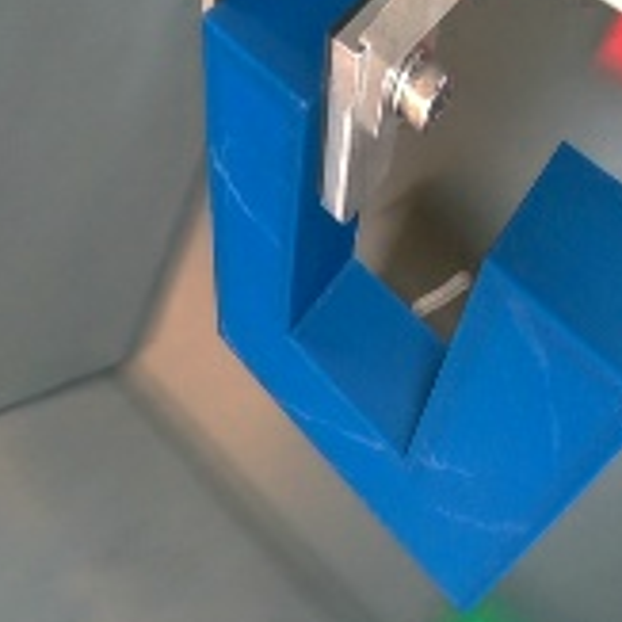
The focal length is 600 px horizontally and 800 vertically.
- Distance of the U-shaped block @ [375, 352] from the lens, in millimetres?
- 168 millimetres.
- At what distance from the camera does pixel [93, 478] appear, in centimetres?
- 48.4 centimetres.
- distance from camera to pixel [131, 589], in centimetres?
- 45.6 centimetres.
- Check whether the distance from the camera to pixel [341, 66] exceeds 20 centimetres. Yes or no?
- No.
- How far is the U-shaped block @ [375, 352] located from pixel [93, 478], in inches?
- 15.1 inches.
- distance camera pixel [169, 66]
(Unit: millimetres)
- 428 millimetres.
